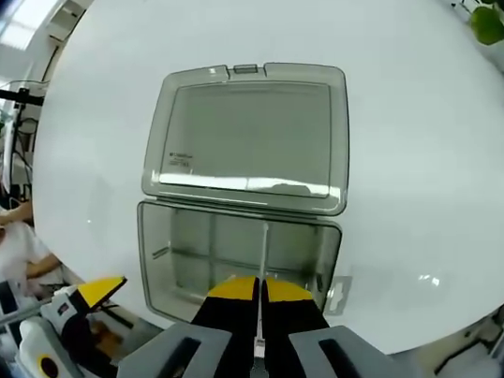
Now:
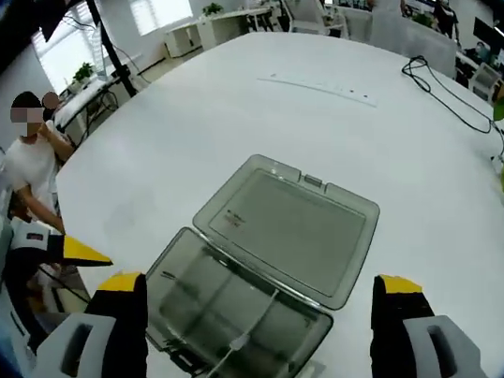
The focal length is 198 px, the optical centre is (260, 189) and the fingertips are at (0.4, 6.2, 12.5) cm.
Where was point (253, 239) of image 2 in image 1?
[211, 169]
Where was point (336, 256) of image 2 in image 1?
[313, 145]
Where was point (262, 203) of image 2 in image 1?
[201, 123]
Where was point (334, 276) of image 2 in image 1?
[321, 165]
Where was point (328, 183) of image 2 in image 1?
[265, 64]
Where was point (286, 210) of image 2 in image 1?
[230, 116]
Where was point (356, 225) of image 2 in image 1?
[321, 98]
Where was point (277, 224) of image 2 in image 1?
[228, 137]
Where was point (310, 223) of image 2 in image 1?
[264, 118]
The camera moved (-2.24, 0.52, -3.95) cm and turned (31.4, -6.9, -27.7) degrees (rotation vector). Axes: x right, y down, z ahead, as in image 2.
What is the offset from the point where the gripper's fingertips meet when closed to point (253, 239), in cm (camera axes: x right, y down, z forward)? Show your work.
In image 1: (211, 169)
Lens distortion: small
Corrected for the turn = (211, 169) rotated by (-31.4, 6.9, 27.7) degrees = (221, 262)
Disparity in x = 221 - 253 = -32 px
Pixels from centre = 221 - 260 = -39 px
Depth = (focal length * move right - pixels from centre * move ahead) / disparity = (198 * (-2.24) - (-39) * (-3.95)) / (-32) = (-443.52 - 154.05) / (-32) = -597.57 / (-32) = 18.7 cm
Right of the camera ~ -0.7 cm
Down from the camera ~ 4.9 cm
Offset = (right, down, depth) - fingertips = (-0.7, 4.9, 18.7) - (0.4, 6.2, 12.5) = (-1.1, -1.3, 6.2) cm
Between the fingers? no
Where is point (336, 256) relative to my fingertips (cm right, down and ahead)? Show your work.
In image 1: (313, 145)
Lens distortion: too large to triangulate
Estimated depth ~ 16.4 cm
Right of the camera ~ 7.0 cm
Down from the camera ~ 6.1 cm
Offset = (right, down, depth) - fingertips = (7.0, 6.1, 16.4) - (0.4, 6.2, 12.5) = (6.6, -0.1, 3.9) cm
Between the fingers? no
